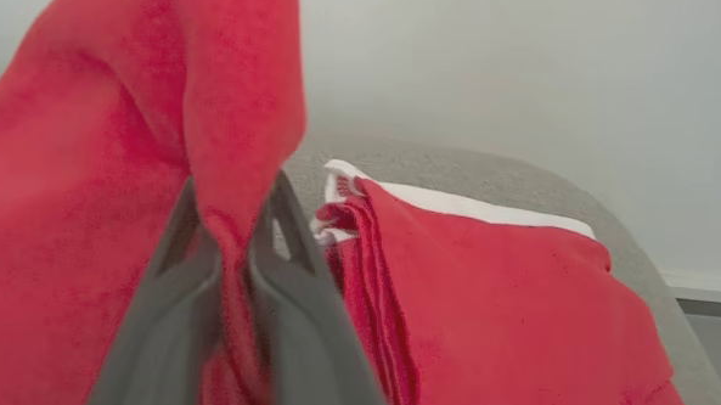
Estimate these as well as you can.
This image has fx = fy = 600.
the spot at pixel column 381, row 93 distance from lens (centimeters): 45
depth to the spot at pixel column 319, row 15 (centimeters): 40
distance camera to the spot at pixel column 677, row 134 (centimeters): 52
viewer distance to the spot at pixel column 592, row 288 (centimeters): 25
